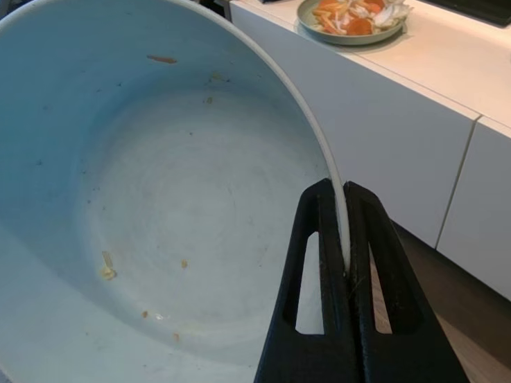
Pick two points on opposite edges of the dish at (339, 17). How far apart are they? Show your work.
True size ≈ 19.0 cm
Opposite edges: (298, 17), (405, 17)
Size in the image = 405 - 298 = 107 px
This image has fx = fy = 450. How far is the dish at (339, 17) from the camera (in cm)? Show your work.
Depth = focal length * true size / size in the image = 450 * 19.0 / 107 = 79.9 cm
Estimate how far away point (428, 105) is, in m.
0.666
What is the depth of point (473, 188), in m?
0.686
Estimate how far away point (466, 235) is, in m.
0.755
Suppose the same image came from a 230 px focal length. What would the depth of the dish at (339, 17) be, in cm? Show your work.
Depth = focal length * true size / size in the image = 230 * 19.0 / 107 = 40.8 cm
